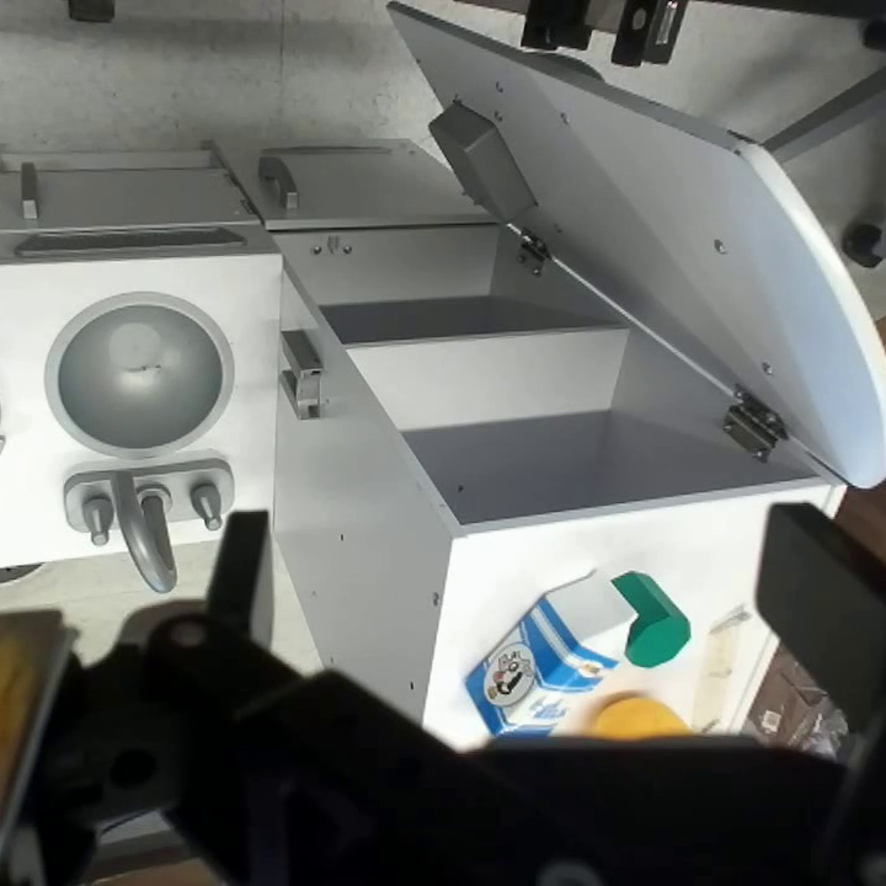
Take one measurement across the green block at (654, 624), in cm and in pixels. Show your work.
Physical size ~ 5.1 cm
Edges: (645, 575), (662, 664)
Size in pixels = sqrt((662 - 645)**2 + (664 - 575)**2) = 91 px
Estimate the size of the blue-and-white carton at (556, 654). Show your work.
Physical size ~ 11.0 cm
Edges: (488, 727), (617, 591)
Size in pixels = sqrt((617 - 488)**2 + (727 - 591)**2) = 187 px
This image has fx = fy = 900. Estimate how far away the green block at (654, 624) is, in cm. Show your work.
Distance from the camera = focal length * physical size / size in pixels = 900 * 5.1 / 91 = 50.4 cm
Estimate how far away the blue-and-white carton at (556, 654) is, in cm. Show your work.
Distance from the camera = focal length * physical size / size in pixels = 900 * 11.0 / 187 = 52.9 cm
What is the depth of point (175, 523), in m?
0.869
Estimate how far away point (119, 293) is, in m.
0.751
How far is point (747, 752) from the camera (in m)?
0.097
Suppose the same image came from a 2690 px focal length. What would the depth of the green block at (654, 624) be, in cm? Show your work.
Distance from the camera = focal length * physical size / size in pixels = 2690 * 5.1 / 91 = 150.8 cm
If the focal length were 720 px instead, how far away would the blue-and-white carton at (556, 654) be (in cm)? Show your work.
Distance from the camera = focal length * physical size / size in pixels = 720 * 11.0 / 187 = 42.4 cm
